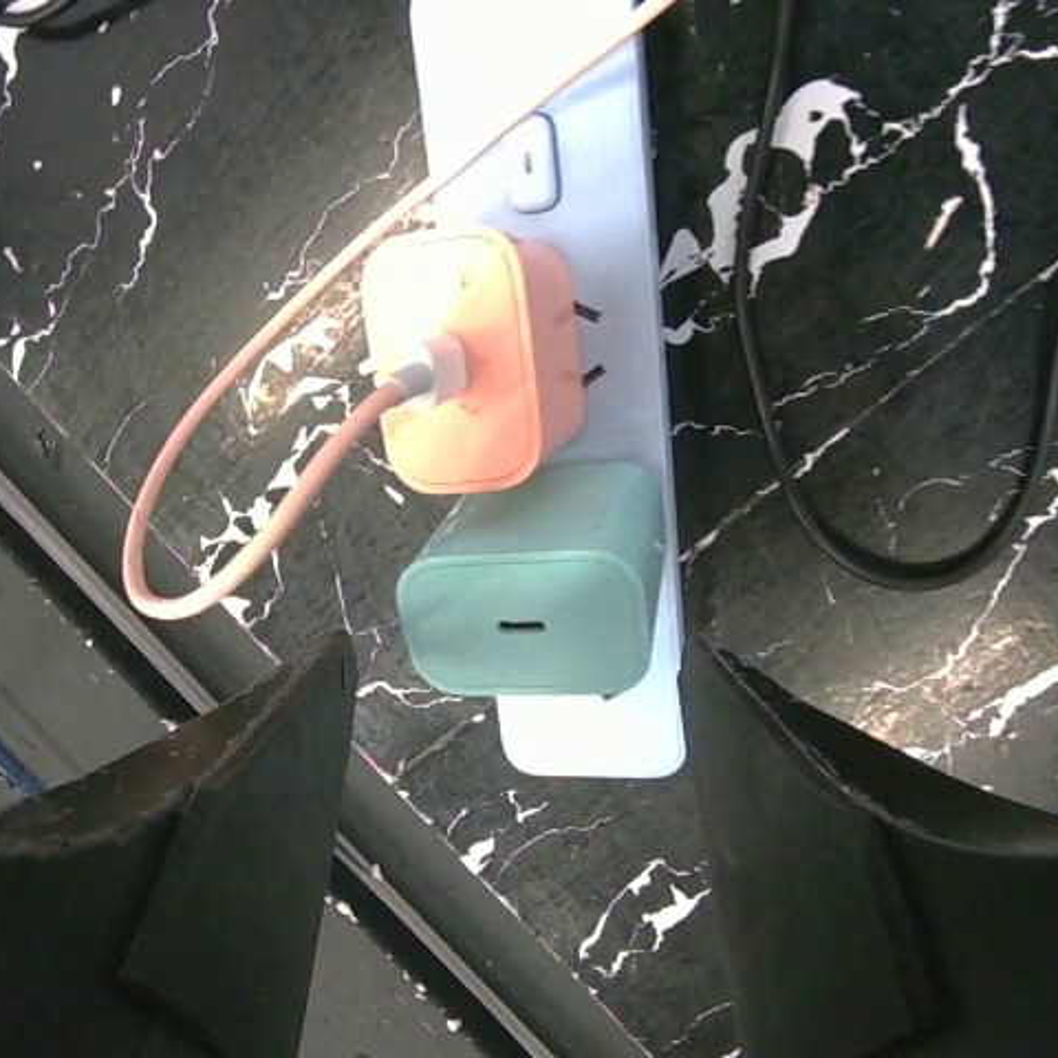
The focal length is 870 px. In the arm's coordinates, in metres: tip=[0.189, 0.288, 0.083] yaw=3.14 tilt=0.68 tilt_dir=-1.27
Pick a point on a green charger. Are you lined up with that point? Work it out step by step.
Green charger: pixel (530, 591)
Going straight down, the gripper lands at: (516, 650)
Error right in the image ≈ 0.003 m
Error up in the image ≈ 0.011 m
Image right, in the arm's axes = (cos(yaw), sin(yaw)) = (cos(3.14), sin(3.14)) = (-1.000, 0.002)
Image up, in the arm's axes = (-sin(yaw), cos(yaw)) = (-0.002, -1.000)
Move = error right * image right + error up * image up = 0.003 * (-1.000, 0.002) + 0.011 * (-0.002, -1.000) = (-0.003, -0.011) m
New position = tip + move = (0.189, 0.288) + (-0.003, -0.011) = (0.186, 0.277) m
Length of the move = sqrt((-0.003)^2 + (-0.011)^2) = 0.011 m
Lined up (within 0.02 m)? 0.011 < 0.02, so yes
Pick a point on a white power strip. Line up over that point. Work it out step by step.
White power strip: pixel (585, 155)
Going straight down, the gripper lands at: (516, 650)
Error right in the image ≈ 0.005 m
Error up in the image ≈ 0.086 m
Image right, in the arm's axes = (cos(yaw), sin(yaw)) = (cos(3.14), sin(3.14)) = (-1.000, 0.002)
Image up, in the arm's axes = (-sin(yaw), cos(yaw)) = (-0.002, -1.000)
Move = error right * image right + error up * image up = 0.005 * (-1.000, 0.002) + 0.086 * (-0.002, -1.000) = (-0.005, -0.086) m
New position = tip + move = (0.189, 0.288) + (-0.005, -0.086) = (0.184, 0.202) m
Length of the move = sqrt((-0.005)^2 + (-0.086)^2) = 0.086 m
Already lined up (within 0.02 m)? 0.086 >= 0.02, so no
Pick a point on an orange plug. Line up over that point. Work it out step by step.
Orange plug: pixel (474, 369)
Going straight down, the gripper lands at: (516, 650)
Error right in the image ≈ -0.006 m
Error up in the image ≈ 0.047 m
Image right, in the arm's axes = (cos(yaw), sin(yaw)) = (cos(3.14), sin(3.14)) = (-1.000, 0.002)
Image up, in the arm's axes = (-sin(yaw), cos(yaw)) = (-0.002, -1.000)
Move = error right * image right + error up * image up = -0.006 * (-1.000, 0.002) + 0.047 * (-0.002, -1.000) = (0.006, -0.047) m
New position = tip + move = (0.189, 0.288) + (0.006, -0.047) = (0.195, 0.241) m
Length of the move = sqrt(0.006^2 + (-0.047)^2) = 0.047 m
Already lined up (within 0.02 m)? 0.047 >= 0.02, so no
